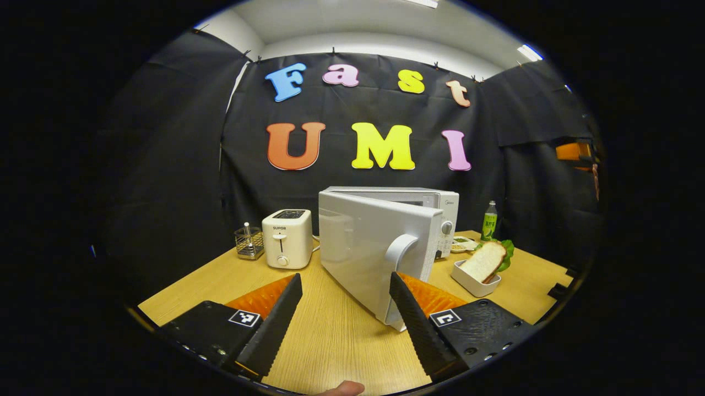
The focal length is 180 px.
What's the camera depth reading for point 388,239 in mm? 213 millimetres
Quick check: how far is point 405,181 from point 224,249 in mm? 1137 millimetres
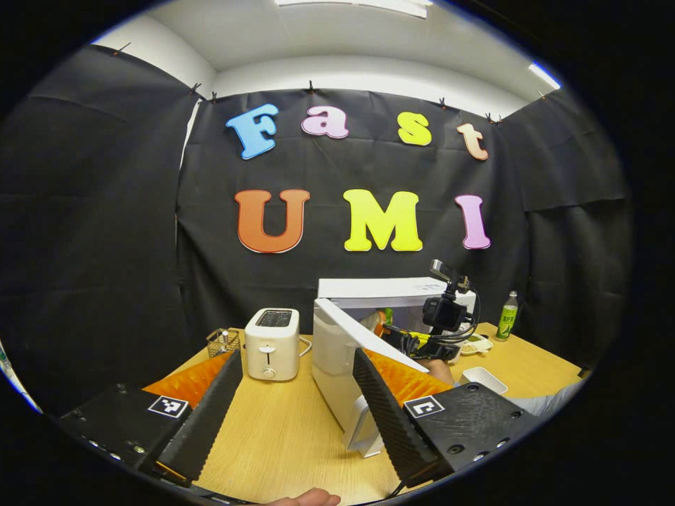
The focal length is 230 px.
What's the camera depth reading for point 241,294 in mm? 881 millimetres
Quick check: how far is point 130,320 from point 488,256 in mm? 1621 millimetres
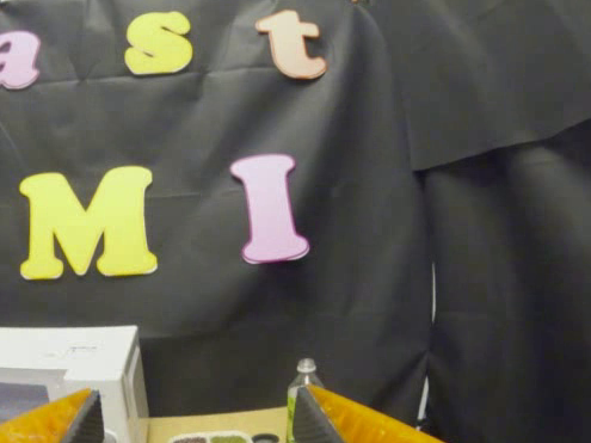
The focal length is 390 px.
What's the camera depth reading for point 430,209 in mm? 1042 millimetres
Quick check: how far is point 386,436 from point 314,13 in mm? 1311 millimetres
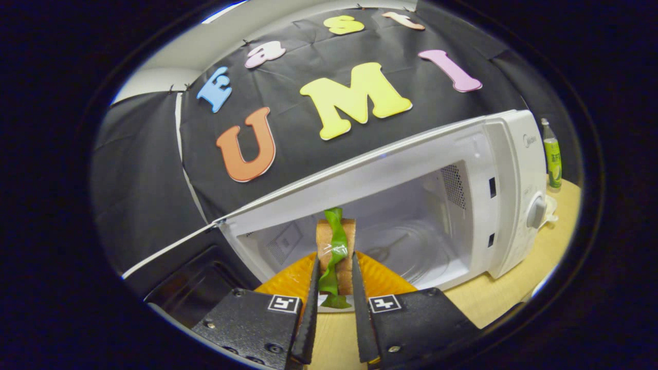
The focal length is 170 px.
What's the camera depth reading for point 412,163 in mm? 118 millimetres
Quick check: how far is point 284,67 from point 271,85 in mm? 117 millimetres
